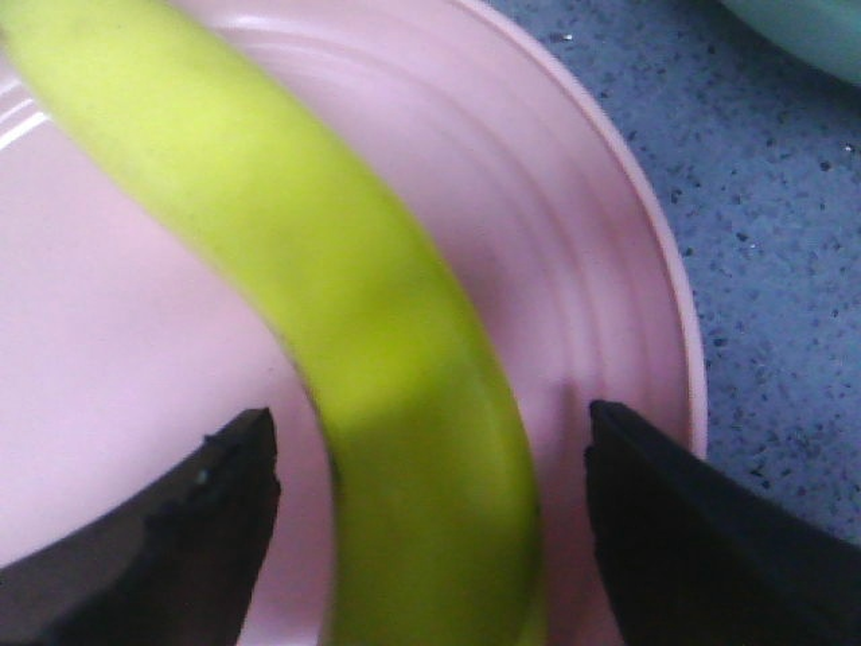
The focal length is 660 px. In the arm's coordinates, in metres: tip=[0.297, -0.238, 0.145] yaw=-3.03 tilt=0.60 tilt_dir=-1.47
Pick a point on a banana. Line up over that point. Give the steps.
Banana: pixel (365, 325)
Where the gripper would land: (427, 483)
Error right in the picture ≈ -0.013 m
Error up in the picture ≈ 0.030 m
Picture right, in the arm's axes = (cos(yaw), sin(yaw)) = (cos(-3.03), sin(-3.03)) = (-0.994, -0.111)
Picture up, in the arm's axes = (-sin(yaw), cos(yaw)) = (0.111, -0.994)
Move = error right * picture right + error up * picture up = -0.013 * (-0.994, -0.111) + 0.030 * (0.111, -0.994) = (0.016, -0.028) m
Goal = tip + move = (0.297, -0.238) + (0.016, -0.028) = (0.313, -0.266) m
Distance to move = sqrt(0.016^2 + (-0.028)^2) = 0.032 m
Lined up before moving (within 0.02 m)? 0.032 >= 0.02, so no
